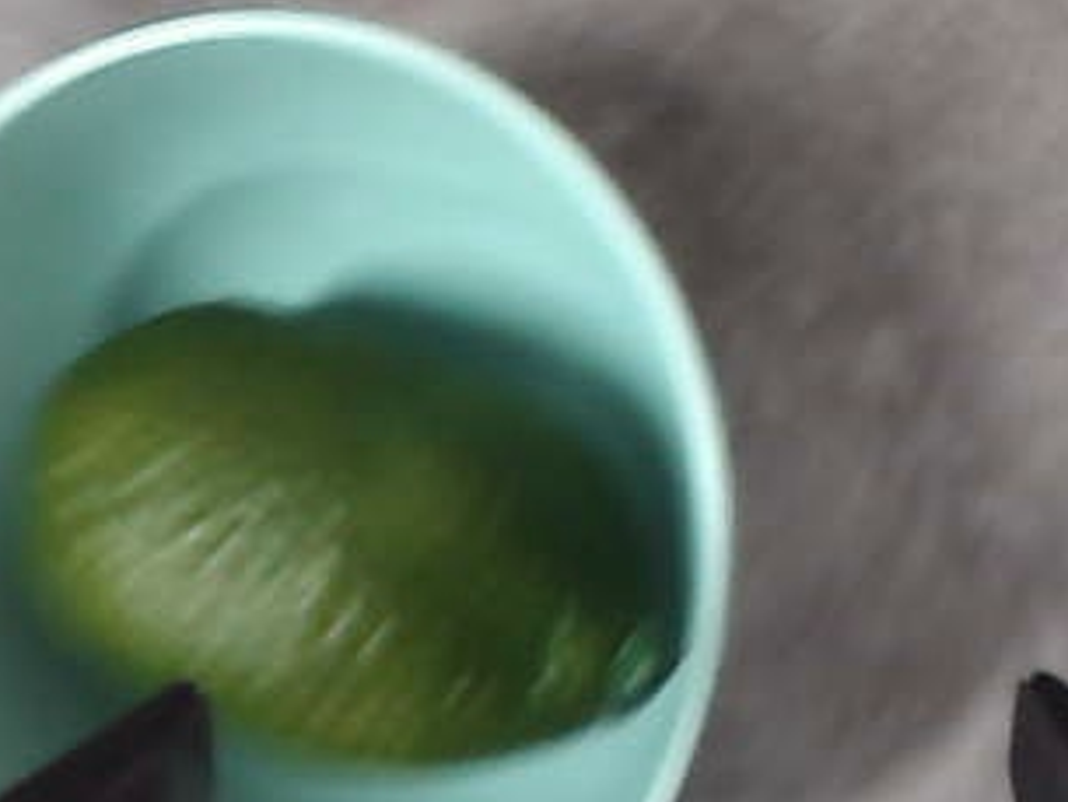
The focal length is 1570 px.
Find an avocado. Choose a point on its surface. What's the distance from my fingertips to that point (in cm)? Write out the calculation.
Where the fingertips would meet: at (621, 731), depth ≈ 12.3 cm
Avocado: at (334, 530), depth ≈ 18.5 cm
Forward = object depth - fingertip depth = 18.5 - 12.3 = 6.2 cm
Right of the fingertips ≈ -3.3 cm
Down from the fingertips ≈ -0.9 cm
Distance = √(forward² + right² + down²) = √(6.2² + (-3.3)² + (-0.9)²) = 7.1 cm
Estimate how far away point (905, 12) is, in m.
0.216
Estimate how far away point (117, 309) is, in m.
0.219
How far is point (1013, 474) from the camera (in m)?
0.207
